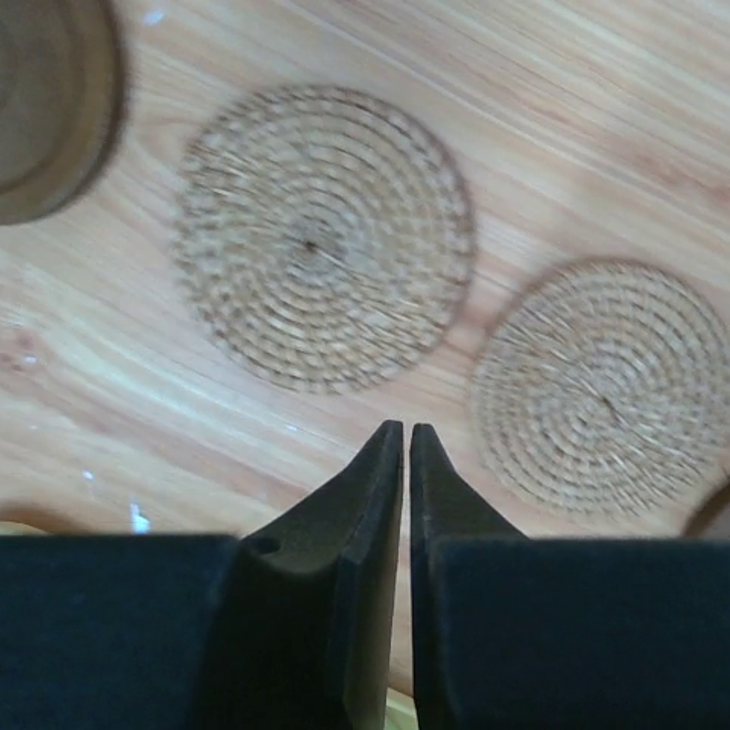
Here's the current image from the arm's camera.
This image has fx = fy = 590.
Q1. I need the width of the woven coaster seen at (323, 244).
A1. 0.106 metres, roughly.

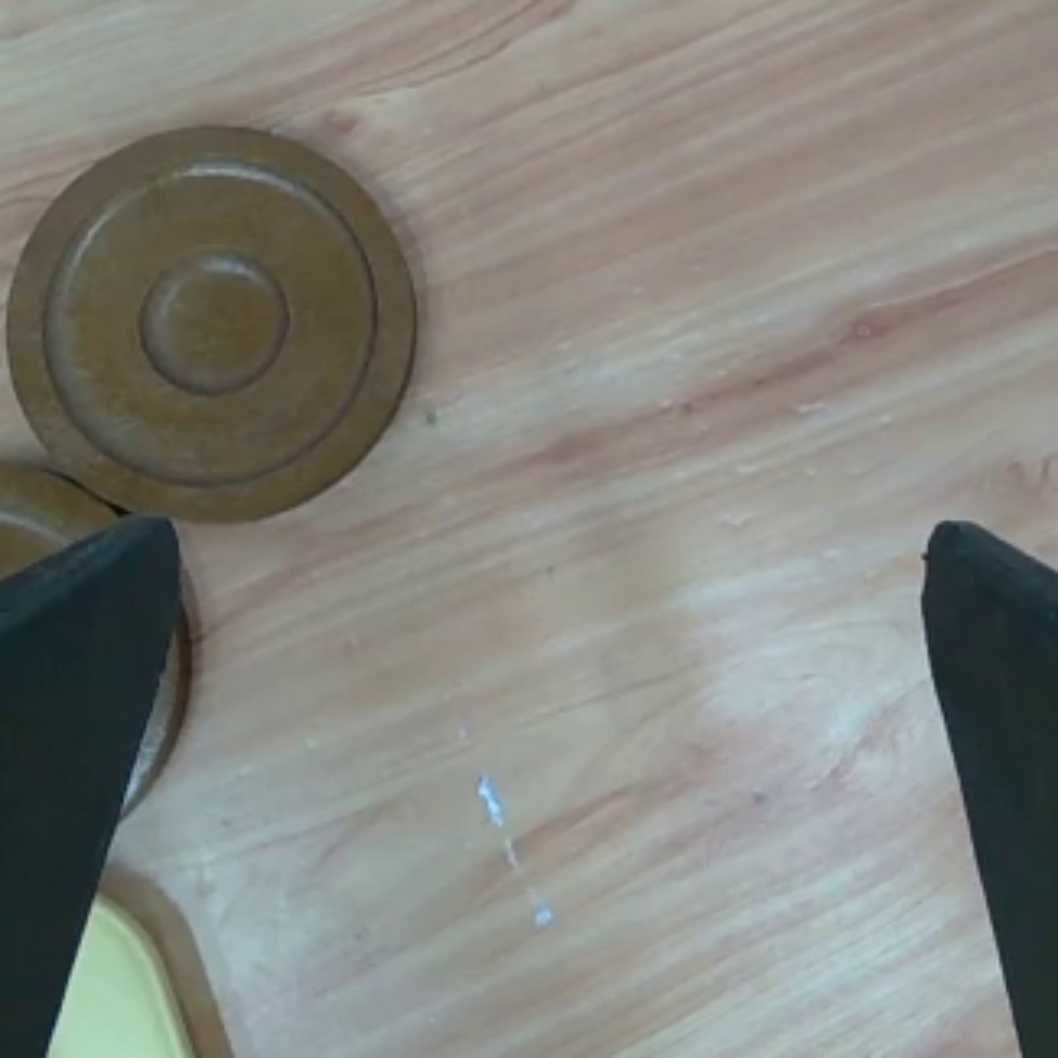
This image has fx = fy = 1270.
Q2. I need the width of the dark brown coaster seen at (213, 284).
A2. 0.110 metres, roughly.

